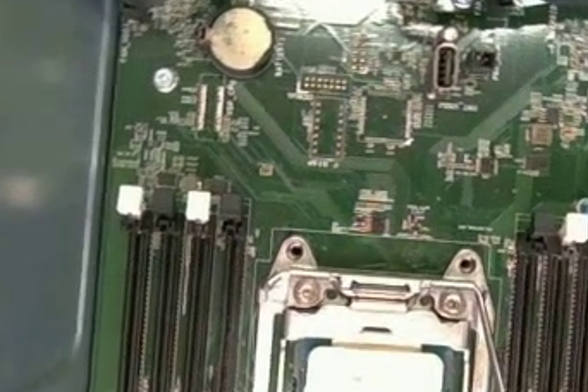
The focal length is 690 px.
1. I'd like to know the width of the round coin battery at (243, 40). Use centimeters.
~2.2 centimeters
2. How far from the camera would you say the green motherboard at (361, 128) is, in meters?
~0.223 meters
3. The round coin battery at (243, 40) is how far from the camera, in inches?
~8.5 inches
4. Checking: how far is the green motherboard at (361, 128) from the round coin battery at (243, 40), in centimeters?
~4.7 centimeters
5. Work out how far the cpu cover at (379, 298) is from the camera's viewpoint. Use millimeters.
~215 millimeters
